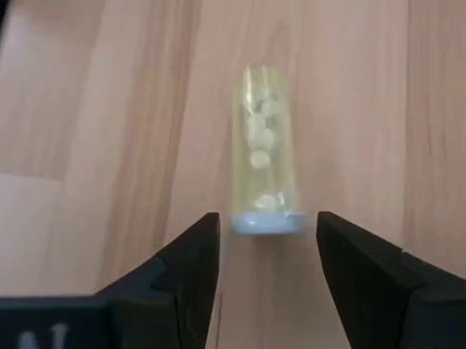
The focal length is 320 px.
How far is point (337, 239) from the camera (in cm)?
9.2
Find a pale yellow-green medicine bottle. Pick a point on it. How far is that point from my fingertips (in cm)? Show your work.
Where the fingertips would meet: pixel (275, 228), depth ≈ 10.9 cm
Pale yellow-green medicine bottle: pixel (266, 214), depth ≈ 11.3 cm
Ahead = object depth - fingertip depth = 11.3 - 10.9 = 0.4 cm
Right of the fingertips ≈ -0.3 cm
Down from the fingertips ≈ -0.4 cm
Distance = √(ahead² + right² + down²) = √(0.4² + (-0.3)² + (-0.4)²) = 0.6 cm
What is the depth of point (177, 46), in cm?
14.6
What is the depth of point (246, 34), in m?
0.146
